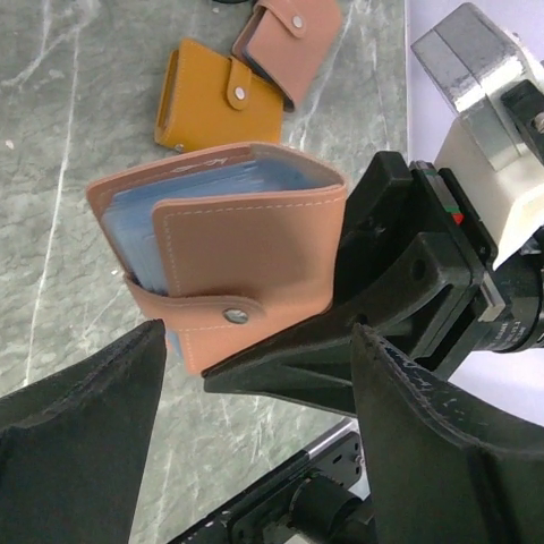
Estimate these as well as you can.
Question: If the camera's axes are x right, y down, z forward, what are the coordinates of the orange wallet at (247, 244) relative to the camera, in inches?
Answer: (-0.4, -0.4, 6.3)

